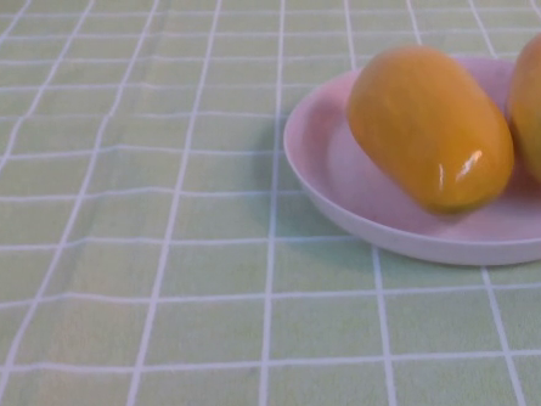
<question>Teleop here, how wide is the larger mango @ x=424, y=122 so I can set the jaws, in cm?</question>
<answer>Around 6cm across.</answer>
